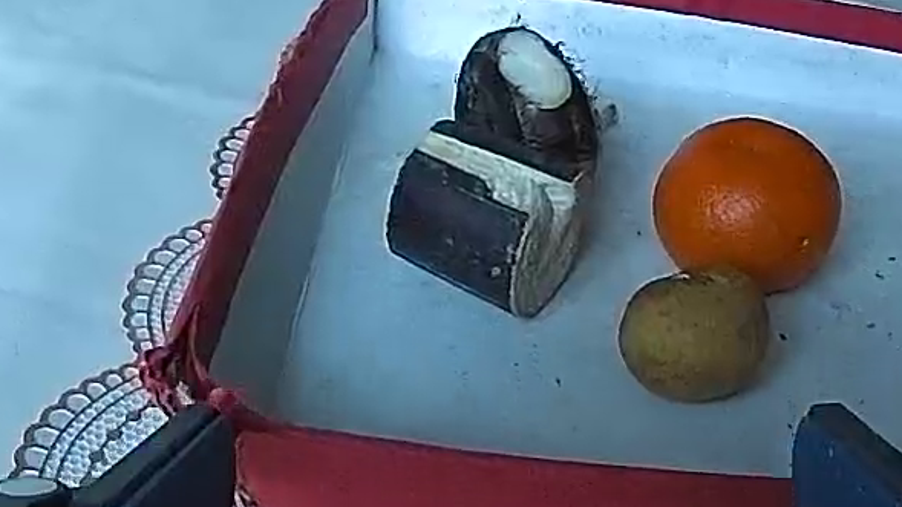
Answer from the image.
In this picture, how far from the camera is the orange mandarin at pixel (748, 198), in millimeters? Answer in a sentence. The camera is separated from the orange mandarin at pixel (748, 198) by 252 mm.
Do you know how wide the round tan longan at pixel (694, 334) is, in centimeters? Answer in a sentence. The physical width of the round tan longan at pixel (694, 334) comes out to 3.1 cm.
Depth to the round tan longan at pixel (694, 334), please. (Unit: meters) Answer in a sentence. Relative to the camera, the round tan longan at pixel (694, 334) sits at a depth of 0.223 m.
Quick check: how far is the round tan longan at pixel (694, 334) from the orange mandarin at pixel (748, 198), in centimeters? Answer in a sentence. A string stretched from the round tan longan at pixel (694, 334) to the orange mandarin at pixel (748, 198) would measure 4.2 cm.
